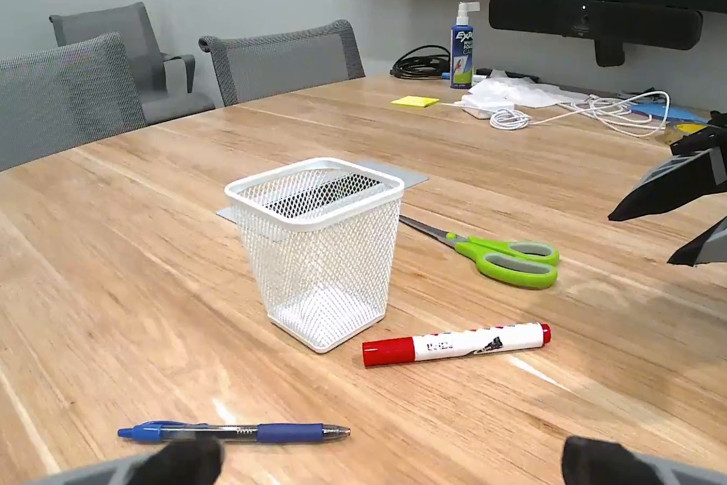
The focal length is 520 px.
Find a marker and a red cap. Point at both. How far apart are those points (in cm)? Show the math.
Marker: pixel (525, 335), depth: about 36.7 cm
Red cap: pixel (392, 350), depth: about 35.6 cm
Difference across the image: about 9.5 cm
Depth difference = 36.7 - 35.6 = 1.1 cm
Total distance = sqrt(difference across the image^2 + depth difference^2) = sqrt(9.5^2 + 1.1^2) = 9.6 cm
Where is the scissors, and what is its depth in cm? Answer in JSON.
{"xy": [525, 265], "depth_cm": 46.1}
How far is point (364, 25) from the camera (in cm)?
156.5
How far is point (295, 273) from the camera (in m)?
0.331
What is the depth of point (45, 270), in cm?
48.6
